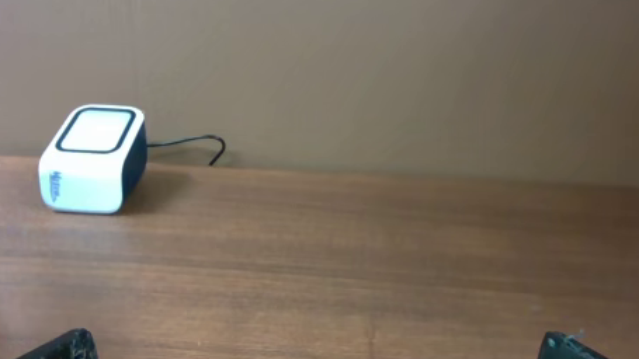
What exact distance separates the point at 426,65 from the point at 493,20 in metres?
0.095

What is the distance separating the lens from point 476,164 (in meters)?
0.639

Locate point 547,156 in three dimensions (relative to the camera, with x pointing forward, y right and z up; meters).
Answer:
(0.634, 0.317, 0.032)

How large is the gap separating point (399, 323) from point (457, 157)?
1.083 feet

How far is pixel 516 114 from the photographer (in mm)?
609

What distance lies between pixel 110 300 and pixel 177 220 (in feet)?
0.438

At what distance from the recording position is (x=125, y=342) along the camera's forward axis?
0.331 metres

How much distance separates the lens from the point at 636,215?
576 mm

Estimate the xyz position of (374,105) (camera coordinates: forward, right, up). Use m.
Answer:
(0.605, 0.072, 0.097)

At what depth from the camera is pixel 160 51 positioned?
22.66 inches

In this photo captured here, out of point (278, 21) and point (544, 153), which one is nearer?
point (278, 21)

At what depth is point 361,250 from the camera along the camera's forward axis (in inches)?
18.17

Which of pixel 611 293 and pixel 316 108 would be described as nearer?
pixel 611 293

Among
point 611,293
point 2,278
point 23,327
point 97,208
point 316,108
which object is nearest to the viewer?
point 23,327

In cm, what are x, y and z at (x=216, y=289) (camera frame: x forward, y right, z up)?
(39.2, -8.9, -9.5)

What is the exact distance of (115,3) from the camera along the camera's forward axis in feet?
1.810

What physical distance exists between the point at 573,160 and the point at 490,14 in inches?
9.50

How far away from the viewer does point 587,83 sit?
59.2 centimetres

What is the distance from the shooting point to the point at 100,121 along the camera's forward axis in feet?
1.723

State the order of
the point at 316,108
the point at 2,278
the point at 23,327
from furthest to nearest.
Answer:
the point at 316,108 → the point at 2,278 → the point at 23,327

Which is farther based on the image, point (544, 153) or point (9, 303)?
point (544, 153)

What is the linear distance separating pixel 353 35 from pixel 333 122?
0.115m
